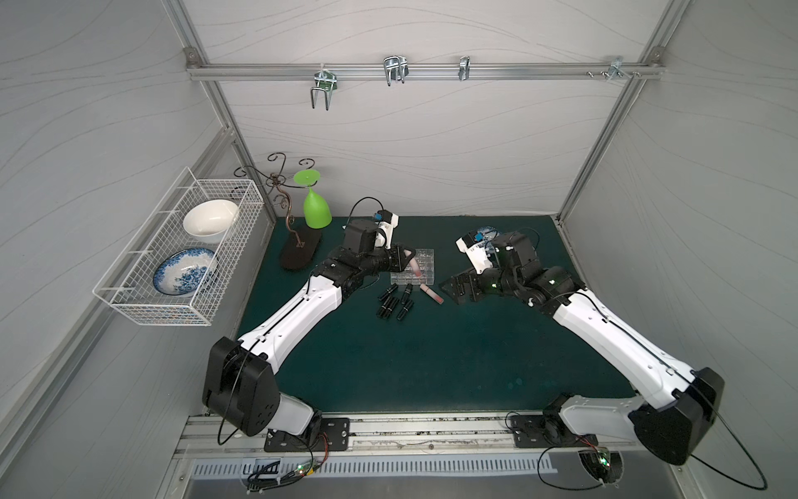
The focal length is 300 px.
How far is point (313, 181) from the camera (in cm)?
86.3
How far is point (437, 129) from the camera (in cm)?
98.8
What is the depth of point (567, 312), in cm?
49.2
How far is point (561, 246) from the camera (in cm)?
115.9
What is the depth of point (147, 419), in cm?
64.7
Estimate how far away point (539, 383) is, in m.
0.83
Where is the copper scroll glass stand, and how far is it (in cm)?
(299, 251), 111.4 cm
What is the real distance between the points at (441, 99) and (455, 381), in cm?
81.5
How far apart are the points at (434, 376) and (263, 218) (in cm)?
89.0
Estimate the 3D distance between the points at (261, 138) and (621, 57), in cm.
105.5
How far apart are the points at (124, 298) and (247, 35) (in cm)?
68.6
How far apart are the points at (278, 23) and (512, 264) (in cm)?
81.6
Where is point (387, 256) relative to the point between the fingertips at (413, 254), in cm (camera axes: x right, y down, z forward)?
-6.3, 0.3, -9.6
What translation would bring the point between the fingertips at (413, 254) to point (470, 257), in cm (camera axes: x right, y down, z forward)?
12.2, 0.2, -12.9
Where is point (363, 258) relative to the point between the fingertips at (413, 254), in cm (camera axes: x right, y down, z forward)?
-11.1, 0.4, -14.0
